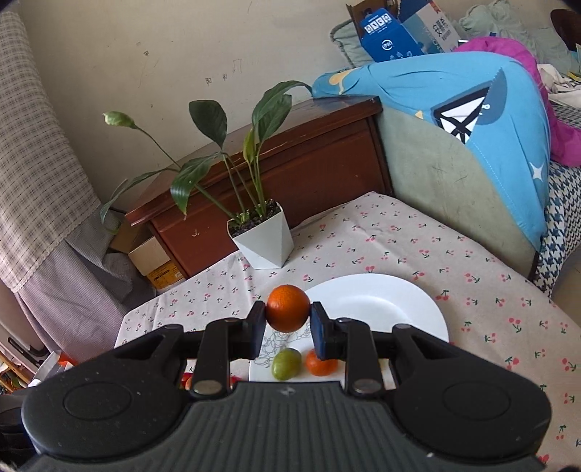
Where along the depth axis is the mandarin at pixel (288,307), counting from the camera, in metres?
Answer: 0.136
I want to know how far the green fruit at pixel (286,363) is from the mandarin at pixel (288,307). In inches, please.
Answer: 5.4
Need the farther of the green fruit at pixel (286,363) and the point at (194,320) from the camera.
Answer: point at (194,320)
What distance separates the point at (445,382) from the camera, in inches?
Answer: 2.0
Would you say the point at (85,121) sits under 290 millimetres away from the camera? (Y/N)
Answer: N.
